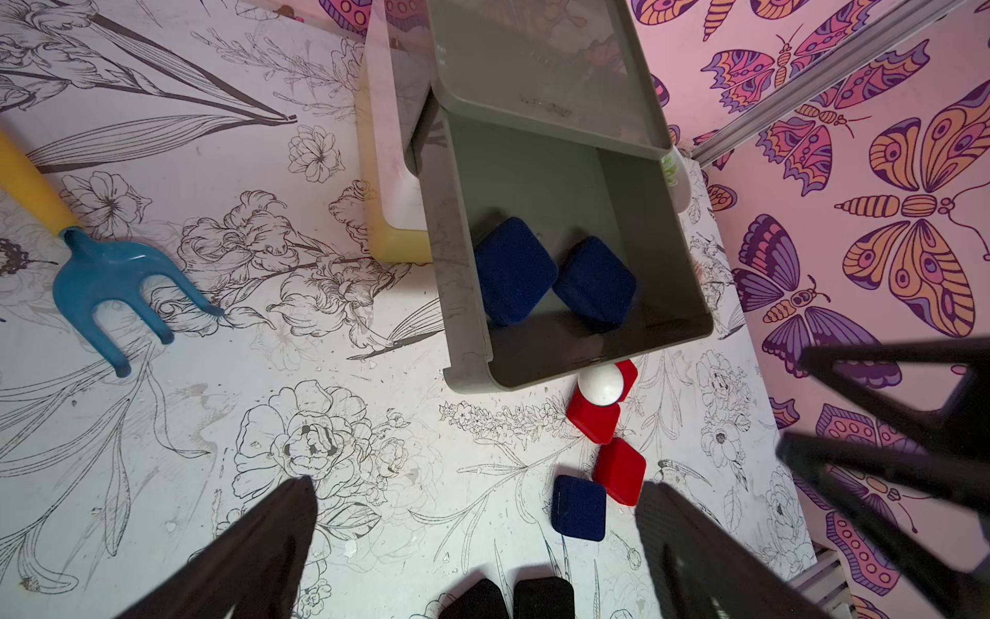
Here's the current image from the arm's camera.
Seen from the wrist camera, the blue garden fork is offset from the fingertips by 11.2in left.
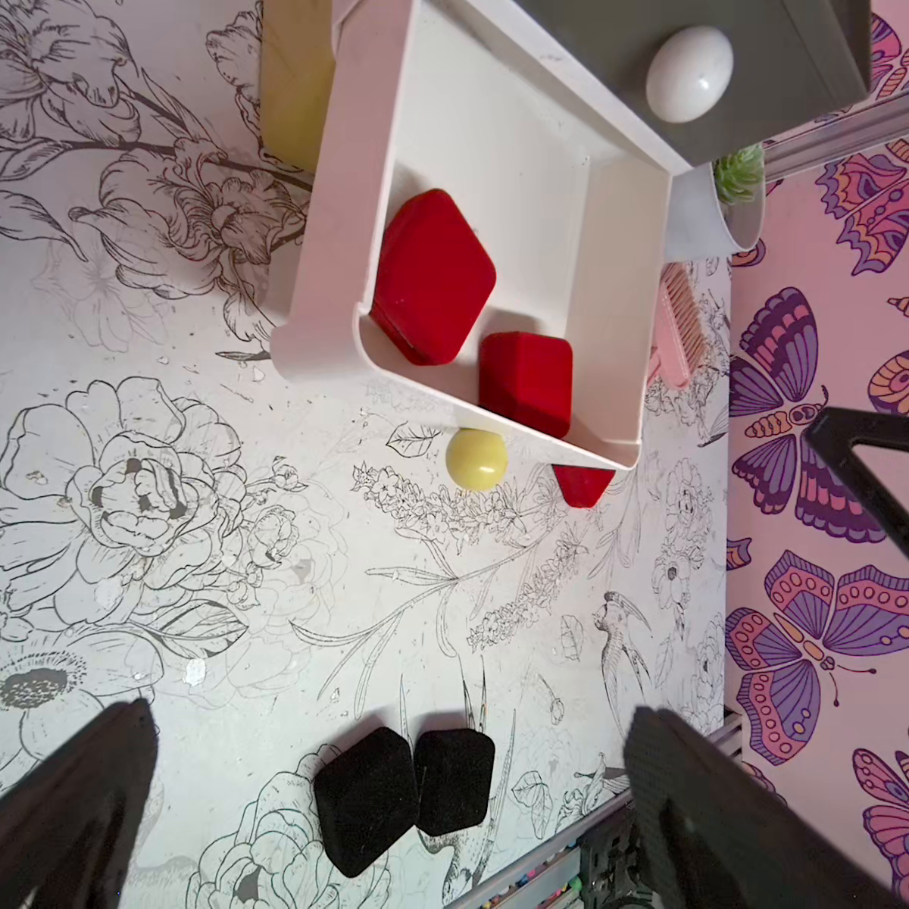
Seen from the wrist camera, the yellow knob is offset from the fingertips by 1.5in right.
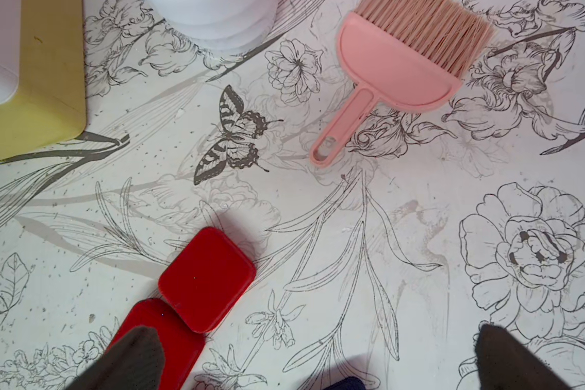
Seen from the wrist camera, the pink hand brush is offset from the fingertips by 3.2in right.
